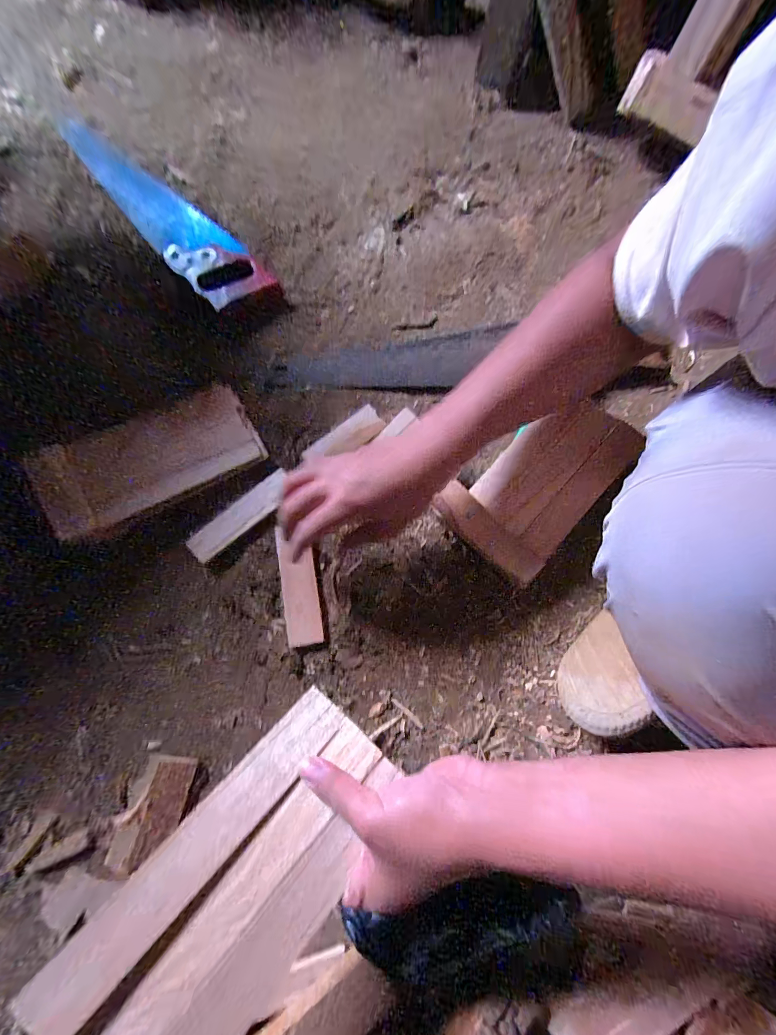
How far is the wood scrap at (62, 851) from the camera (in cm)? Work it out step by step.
Opposite edges: (24, 872), (92, 835)
True span ≈ 7.6 cm
Apparent span = sqrt((92 - 24)^2 + (872 - 835)^2) = 77 px
Focal length ≈ 370 px
Distance from the camera = focal length * true span / apparent span = 370 * 7.6 / 77 = 36.5 cm
